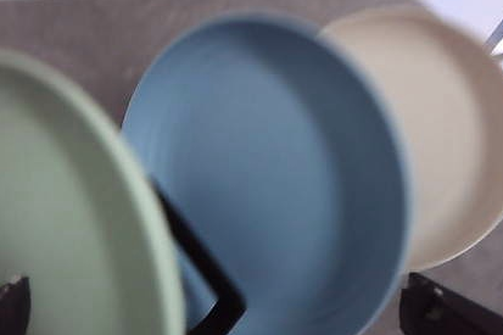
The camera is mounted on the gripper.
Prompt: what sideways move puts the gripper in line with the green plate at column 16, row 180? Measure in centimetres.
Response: 8.7 centimetres to the left.

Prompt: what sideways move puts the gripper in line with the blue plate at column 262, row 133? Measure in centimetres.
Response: 2.6 centimetres to the right.

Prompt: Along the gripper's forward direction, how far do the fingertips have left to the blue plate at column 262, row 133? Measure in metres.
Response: ~0.201 metres.

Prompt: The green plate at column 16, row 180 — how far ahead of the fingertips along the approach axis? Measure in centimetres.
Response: ~10.9 centimetres.

